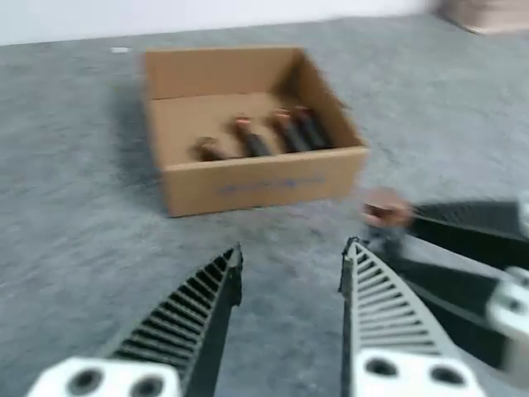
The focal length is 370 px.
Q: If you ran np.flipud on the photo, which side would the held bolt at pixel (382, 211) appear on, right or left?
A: right
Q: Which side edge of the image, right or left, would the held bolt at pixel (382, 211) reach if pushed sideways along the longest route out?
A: left
